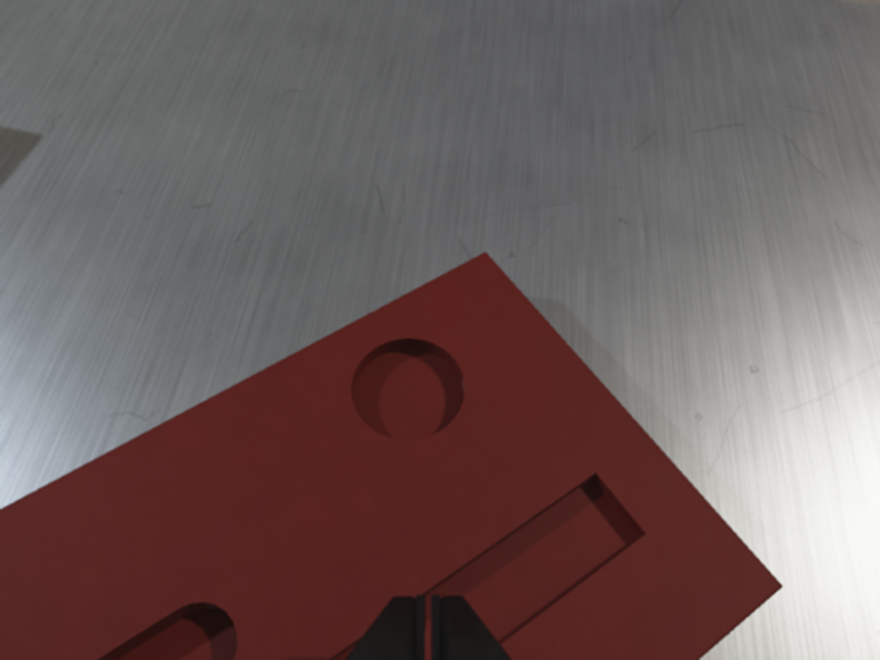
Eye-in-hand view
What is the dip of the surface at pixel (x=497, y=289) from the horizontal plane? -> Approximately 0°
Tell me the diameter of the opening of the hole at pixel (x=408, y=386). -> Approximately 0.030 m
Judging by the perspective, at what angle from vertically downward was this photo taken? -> Approximately 32°
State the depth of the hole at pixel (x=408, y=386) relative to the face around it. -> Approximately 0.006 m
